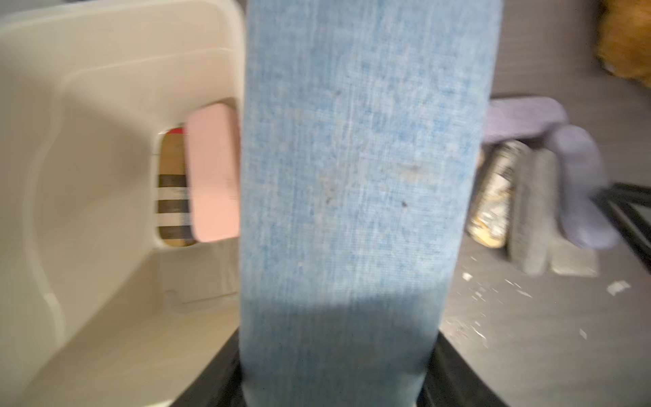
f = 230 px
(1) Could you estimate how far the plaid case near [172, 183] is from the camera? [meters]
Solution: Looking through the camera, the plaid case near [172, 183] is about 0.338m away.
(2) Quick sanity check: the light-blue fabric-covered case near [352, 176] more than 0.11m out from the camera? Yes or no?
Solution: no
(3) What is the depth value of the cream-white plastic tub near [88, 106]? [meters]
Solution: The z-distance from the camera to the cream-white plastic tub near [88, 106] is 0.251m.
